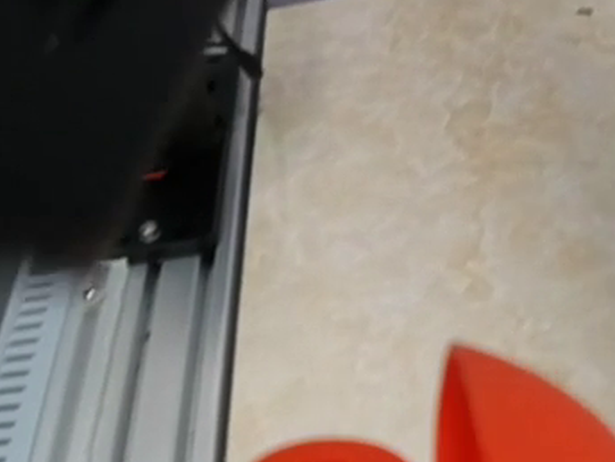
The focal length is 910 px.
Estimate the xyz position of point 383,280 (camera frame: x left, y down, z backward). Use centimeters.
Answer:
(-3.7, 2.4, -44.5)

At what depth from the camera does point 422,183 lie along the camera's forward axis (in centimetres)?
49.4

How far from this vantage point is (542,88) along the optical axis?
53.5cm

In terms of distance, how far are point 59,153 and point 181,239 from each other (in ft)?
1.410

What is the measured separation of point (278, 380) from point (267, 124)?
0.210 metres

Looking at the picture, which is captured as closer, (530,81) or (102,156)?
(102,156)

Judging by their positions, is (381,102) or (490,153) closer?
(490,153)

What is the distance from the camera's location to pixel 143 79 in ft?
0.226

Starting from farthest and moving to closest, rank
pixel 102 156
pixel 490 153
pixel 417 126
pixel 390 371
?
1. pixel 417 126
2. pixel 490 153
3. pixel 390 371
4. pixel 102 156

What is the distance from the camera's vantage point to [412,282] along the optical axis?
440 mm

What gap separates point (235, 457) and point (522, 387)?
314 mm

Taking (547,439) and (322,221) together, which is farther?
(322,221)

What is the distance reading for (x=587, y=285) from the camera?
0.412m

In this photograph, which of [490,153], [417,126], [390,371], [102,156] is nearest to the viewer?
[102,156]

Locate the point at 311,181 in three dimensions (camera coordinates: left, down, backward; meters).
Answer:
(-0.003, -0.028, -0.518)

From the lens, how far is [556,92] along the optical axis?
1.741 ft

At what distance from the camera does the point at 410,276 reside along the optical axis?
44.4 cm

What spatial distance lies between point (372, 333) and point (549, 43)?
25.9 cm

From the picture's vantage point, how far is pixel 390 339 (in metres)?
0.416

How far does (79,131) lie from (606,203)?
42.2 centimetres

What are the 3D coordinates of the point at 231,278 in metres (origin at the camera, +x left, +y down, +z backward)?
(0.040, 0.025, -0.474)

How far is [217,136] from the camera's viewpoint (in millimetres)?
551

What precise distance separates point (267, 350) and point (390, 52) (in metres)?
0.259
